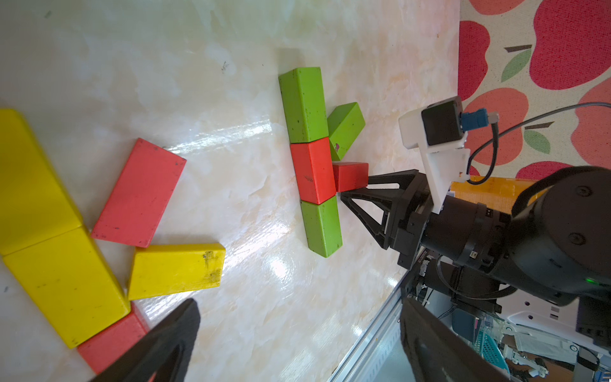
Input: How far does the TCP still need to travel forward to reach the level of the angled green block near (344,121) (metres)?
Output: 0.175 metres.
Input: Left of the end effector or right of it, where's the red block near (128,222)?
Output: Left, as far as I can tell.
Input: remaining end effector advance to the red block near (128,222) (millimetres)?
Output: Approximately 47 millimetres.
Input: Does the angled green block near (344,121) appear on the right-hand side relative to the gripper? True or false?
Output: true
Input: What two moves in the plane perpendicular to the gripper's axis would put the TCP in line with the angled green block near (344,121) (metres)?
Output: You'd move 0.047 metres to the right and 0.043 metres up.
